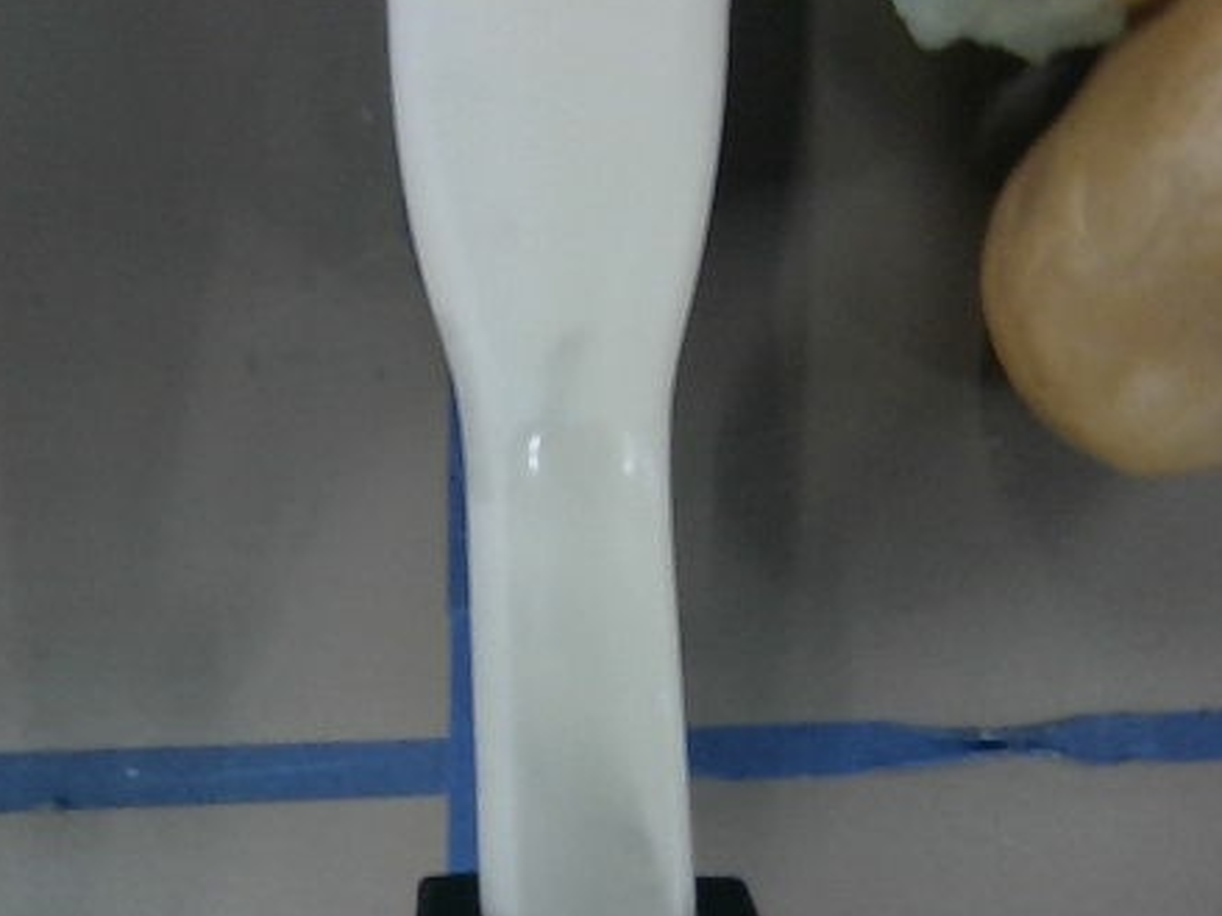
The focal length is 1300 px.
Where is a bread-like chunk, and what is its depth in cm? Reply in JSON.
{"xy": [1176, 240], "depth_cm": 18.1}
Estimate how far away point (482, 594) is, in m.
0.142
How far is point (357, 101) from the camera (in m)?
0.201
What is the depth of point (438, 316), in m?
0.147
